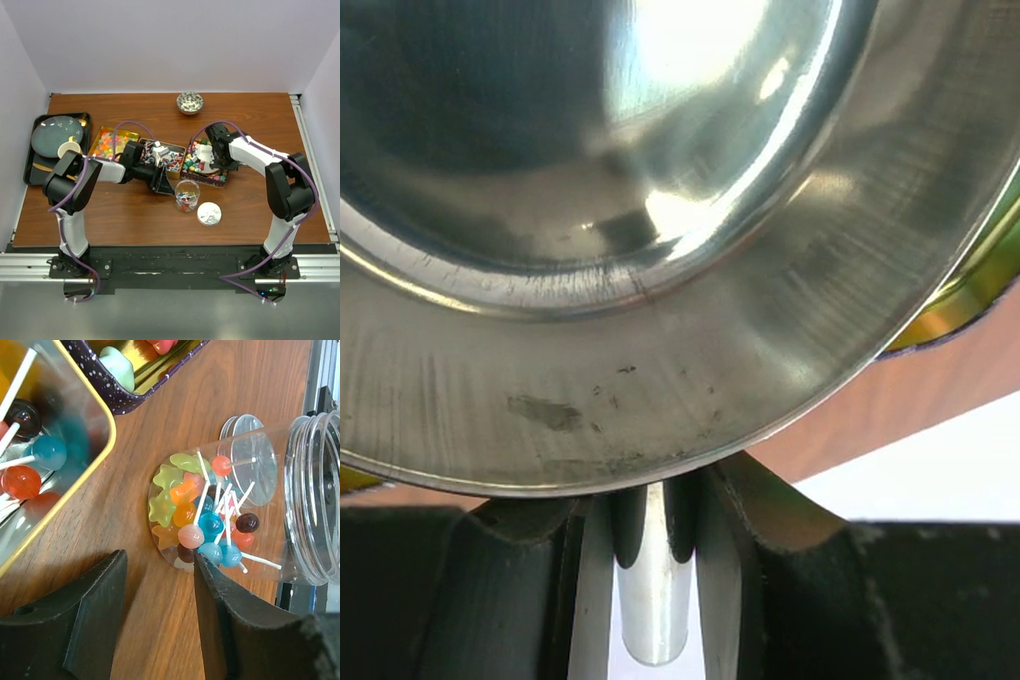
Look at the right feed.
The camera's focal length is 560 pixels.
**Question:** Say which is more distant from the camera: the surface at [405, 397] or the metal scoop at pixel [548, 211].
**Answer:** the metal scoop at pixel [548, 211]

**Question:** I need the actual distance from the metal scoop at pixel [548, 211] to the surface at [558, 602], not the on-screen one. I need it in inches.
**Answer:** about 3 in

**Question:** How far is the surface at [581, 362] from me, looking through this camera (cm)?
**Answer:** about 11 cm

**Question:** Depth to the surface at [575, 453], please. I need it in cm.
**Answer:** about 9 cm

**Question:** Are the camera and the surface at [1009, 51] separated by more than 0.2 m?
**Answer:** no

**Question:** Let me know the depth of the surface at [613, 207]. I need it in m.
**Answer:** about 0.12 m

